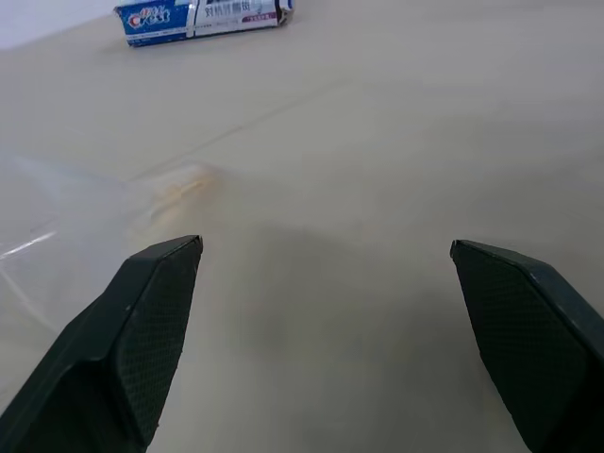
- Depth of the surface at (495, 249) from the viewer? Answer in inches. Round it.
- Looks like 3 in.
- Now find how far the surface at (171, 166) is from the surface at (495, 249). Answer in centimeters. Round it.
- Roughly 14 cm.
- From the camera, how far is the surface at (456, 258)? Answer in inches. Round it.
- Around 4 in.
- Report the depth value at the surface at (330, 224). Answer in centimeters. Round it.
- Around 13 cm.
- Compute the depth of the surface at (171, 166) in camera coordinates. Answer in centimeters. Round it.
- Looks like 17 cm.
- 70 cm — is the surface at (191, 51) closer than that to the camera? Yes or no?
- Yes
